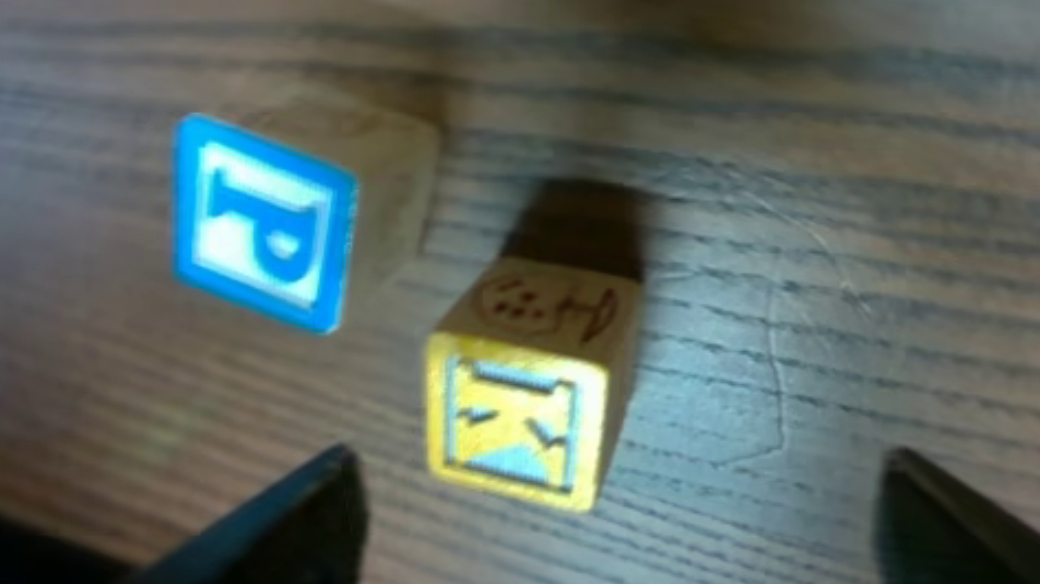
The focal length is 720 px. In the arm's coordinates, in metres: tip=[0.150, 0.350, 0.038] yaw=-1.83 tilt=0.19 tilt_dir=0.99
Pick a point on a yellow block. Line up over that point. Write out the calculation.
Yellow block: at (532, 344)
Where the gripper would land: (661, 320)
Gap right in the picture ≈ -0.017 m
Gap up in the picture ≈ 0.009 m (measured in the arm's xy plane; from this camera angle, the point appears below the landing spot)
Picture right, in the arm's axes = (cos(yaw), sin(yaw)) = (cos(-1.83), sin(-1.83)) = (-0.256, -0.967)
Picture up, in the arm's axes = (-sin(yaw), cos(yaw)) = (0.967, -0.256)
Move = gap right · picture right + gap up · picture up = -0.017 · (-0.256, -0.967) + 0.009 · (0.967, -0.256) = (0.013, 0.014) m
Goal = tip + move = (0.150, 0.350) + (0.013, 0.014) = (0.163, 0.364) m
Distance to move = √(0.013² + 0.014²) = 0.019 m
Already lined up (within 0.02 m)? 0.019 < 0.02, so yes
